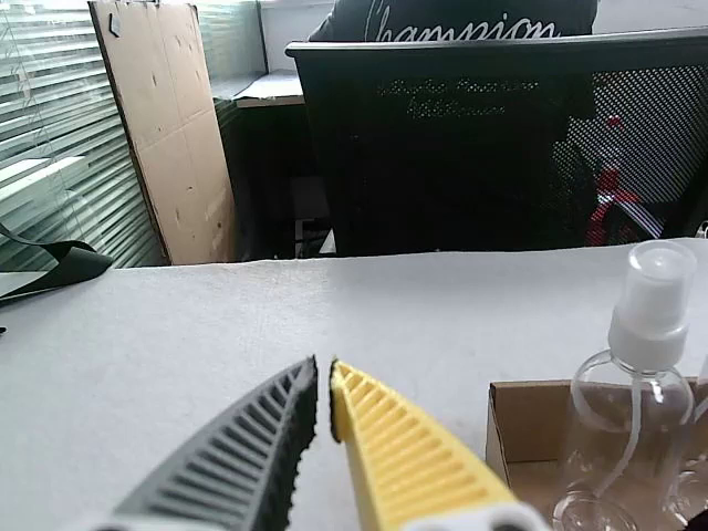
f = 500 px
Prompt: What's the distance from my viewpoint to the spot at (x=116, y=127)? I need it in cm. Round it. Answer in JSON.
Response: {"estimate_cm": 110}

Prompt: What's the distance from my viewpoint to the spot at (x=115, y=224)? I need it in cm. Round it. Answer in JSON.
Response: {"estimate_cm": 111}

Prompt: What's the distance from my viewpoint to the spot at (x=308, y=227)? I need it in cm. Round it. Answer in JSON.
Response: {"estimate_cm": 224}

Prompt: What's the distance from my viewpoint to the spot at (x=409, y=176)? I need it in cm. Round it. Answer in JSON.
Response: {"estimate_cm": 61}

